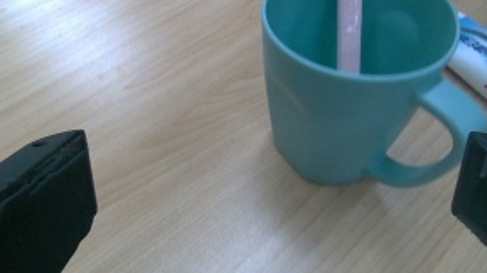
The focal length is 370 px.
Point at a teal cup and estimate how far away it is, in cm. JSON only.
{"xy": [341, 112], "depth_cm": 15.9}
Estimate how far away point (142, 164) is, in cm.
24.1
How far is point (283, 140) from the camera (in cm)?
21.6
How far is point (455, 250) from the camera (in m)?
0.203
